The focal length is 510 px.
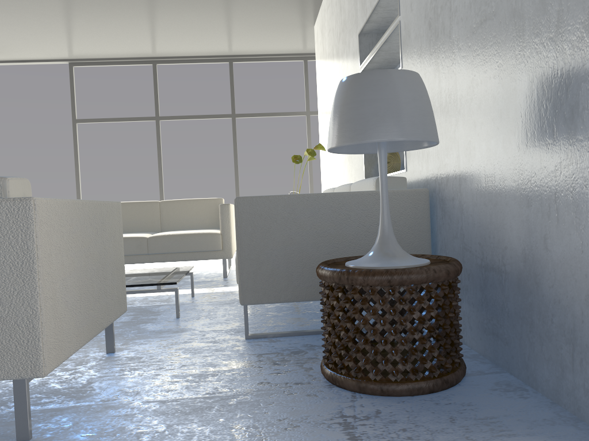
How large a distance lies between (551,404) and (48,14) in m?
5.30

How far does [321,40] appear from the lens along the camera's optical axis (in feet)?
16.6

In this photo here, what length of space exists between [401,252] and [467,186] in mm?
413

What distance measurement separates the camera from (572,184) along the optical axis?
120 cm

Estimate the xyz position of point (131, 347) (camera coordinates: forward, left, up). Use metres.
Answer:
(2.07, 0.66, -0.52)

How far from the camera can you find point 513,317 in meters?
1.52

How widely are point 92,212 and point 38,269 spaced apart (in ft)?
1.45

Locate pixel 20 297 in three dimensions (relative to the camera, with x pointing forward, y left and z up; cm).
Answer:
(122, 65, -18)

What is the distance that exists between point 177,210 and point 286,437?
360 centimetres

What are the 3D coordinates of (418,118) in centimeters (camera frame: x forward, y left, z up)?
(146, -36, 29)

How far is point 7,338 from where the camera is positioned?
1.22 metres

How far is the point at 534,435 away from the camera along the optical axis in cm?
115

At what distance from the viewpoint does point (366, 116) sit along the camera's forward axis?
1.46 meters

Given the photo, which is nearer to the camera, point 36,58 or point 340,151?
point 340,151

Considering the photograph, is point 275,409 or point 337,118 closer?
point 275,409

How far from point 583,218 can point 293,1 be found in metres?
4.30

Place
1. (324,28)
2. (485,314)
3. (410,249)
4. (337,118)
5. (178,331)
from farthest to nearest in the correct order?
(324,28) > (178,331) > (410,249) > (485,314) > (337,118)

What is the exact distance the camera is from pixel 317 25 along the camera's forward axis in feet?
17.5

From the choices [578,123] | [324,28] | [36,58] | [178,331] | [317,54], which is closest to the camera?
[578,123]

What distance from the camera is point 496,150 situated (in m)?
1.57

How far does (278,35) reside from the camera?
582 cm

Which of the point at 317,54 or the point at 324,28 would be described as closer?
the point at 324,28

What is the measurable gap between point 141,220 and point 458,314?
3562 mm
